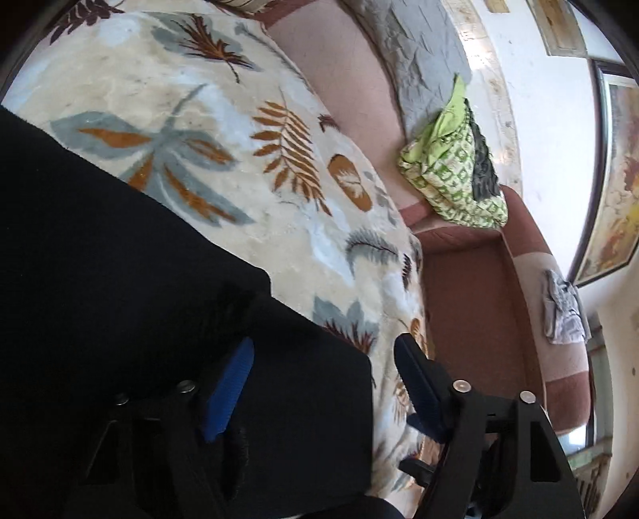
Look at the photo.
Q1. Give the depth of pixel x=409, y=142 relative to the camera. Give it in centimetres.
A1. Maybe 53.6 centimetres.

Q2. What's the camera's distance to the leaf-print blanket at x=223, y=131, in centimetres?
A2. I'd estimate 15.4 centimetres.

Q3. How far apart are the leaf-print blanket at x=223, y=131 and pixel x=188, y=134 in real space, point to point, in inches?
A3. It's about 1.5 inches.

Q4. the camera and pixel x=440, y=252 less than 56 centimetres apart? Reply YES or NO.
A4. NO

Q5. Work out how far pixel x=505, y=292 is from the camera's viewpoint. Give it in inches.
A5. That's 25.5 inches.

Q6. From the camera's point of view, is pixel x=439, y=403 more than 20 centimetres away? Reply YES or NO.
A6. NO

